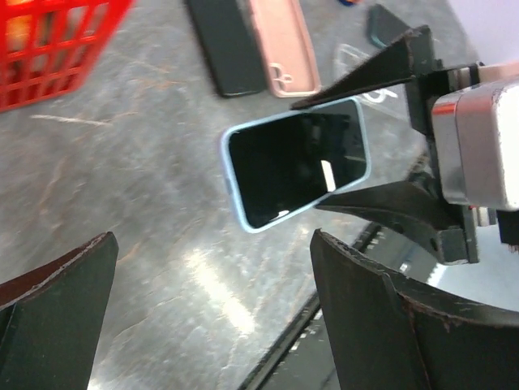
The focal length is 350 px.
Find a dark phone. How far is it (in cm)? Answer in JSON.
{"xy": [225, 38], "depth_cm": 41.5}
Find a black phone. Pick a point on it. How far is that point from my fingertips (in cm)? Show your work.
Where the fingertips would meet: at (213, 239), depth: about 14.9 cm
Black phone: at (294, 153), depth: about 25.9 cm
Forward = object depth - fingertip depth = 25.9 - 14.9 = 11.0 cm
Right of the fingertips: about 5.8 cm
Down from the fingertips: about -4.9 cm
Distance = sqrt(forward^2 + right^2 + down^2) = sqrt(11.0^2 + 5.8^2 + (-4.9)^2) = 13.4 cm
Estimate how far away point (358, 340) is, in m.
0.100
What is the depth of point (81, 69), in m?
0.276
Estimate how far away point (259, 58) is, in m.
0.431
